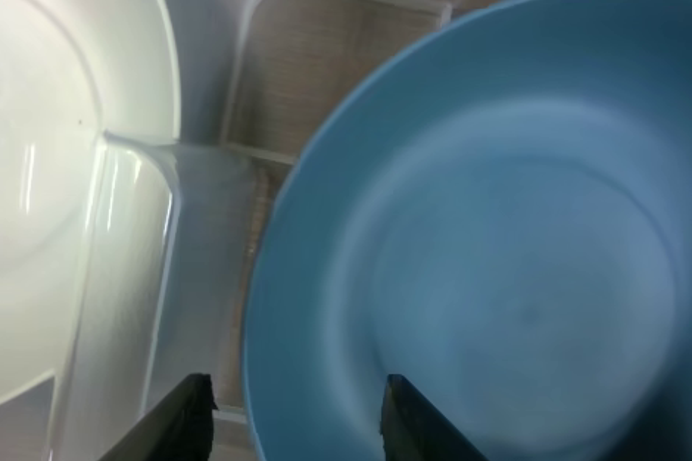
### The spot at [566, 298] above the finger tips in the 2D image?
Yes.

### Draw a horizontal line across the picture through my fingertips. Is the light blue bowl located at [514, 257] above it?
Yes.

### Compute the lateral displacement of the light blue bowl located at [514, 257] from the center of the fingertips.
Lining my fingers up with the light blue bowl takes a sideways move of 81 mm right.

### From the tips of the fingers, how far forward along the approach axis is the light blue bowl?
Only counting the approach direction, the light blue bowl is forward of the fingertip plane by 87 mm.

